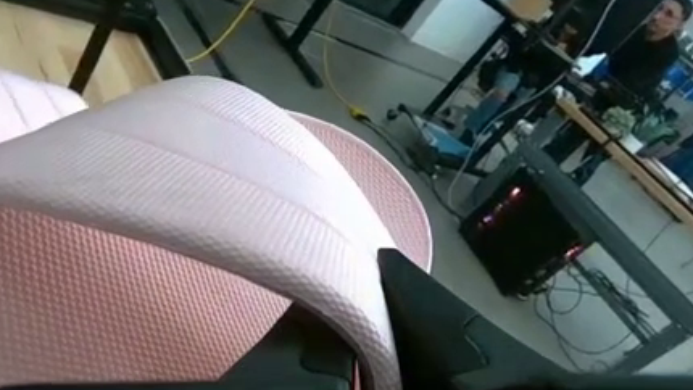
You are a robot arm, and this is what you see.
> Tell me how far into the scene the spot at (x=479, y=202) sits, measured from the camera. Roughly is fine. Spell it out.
three hundred five centimetres
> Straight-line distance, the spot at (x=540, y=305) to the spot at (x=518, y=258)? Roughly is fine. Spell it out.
thirty-five centimetres
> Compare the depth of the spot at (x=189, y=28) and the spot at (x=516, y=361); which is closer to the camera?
the spot at (x=516, y=361)
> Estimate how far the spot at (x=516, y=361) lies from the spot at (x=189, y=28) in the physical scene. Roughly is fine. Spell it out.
two hundred ninety-two centimetres
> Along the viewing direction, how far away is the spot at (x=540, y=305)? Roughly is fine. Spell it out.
two hundred eighty-three centimetres
